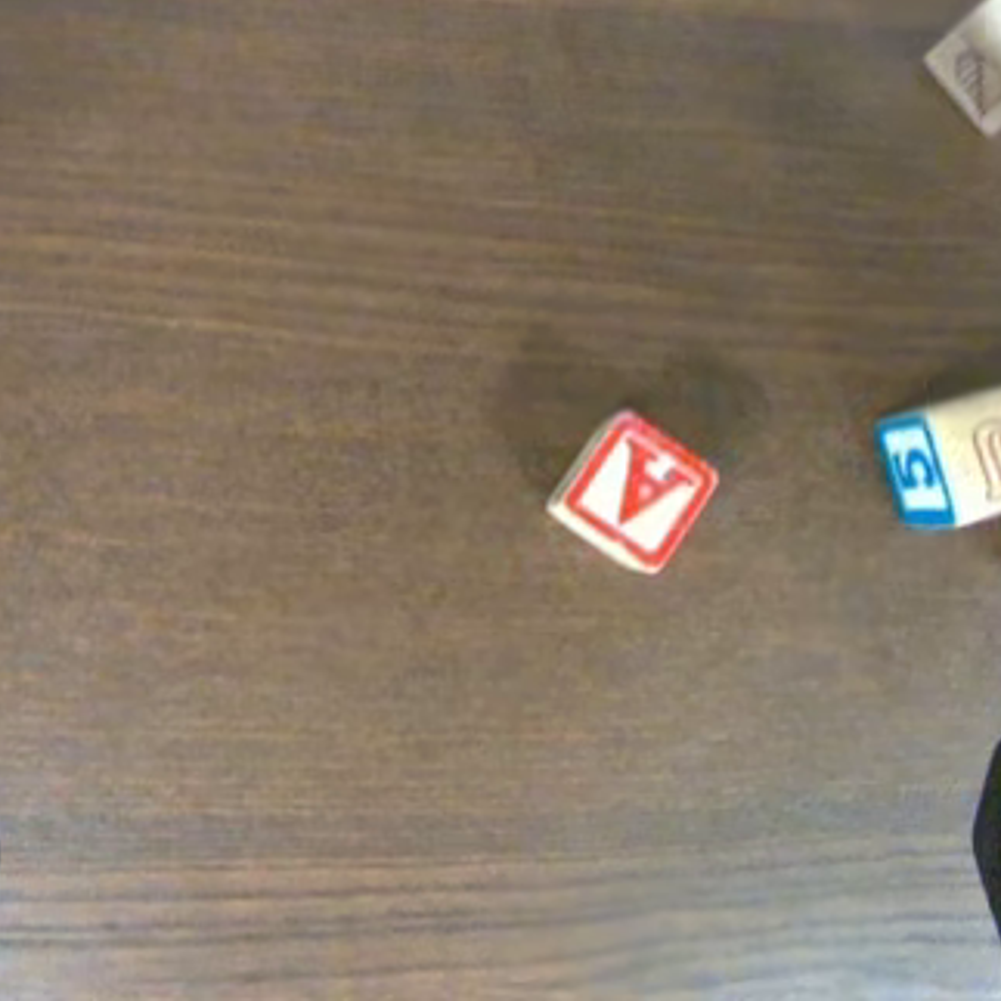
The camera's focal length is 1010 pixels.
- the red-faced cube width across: 0.032 metres
